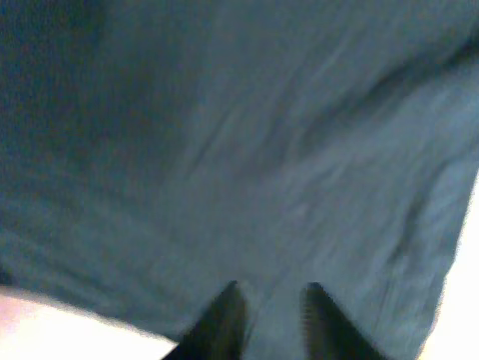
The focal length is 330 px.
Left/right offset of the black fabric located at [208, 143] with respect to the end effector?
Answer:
4.4cm left
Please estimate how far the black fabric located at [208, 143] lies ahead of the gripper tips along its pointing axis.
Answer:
~13.3cm
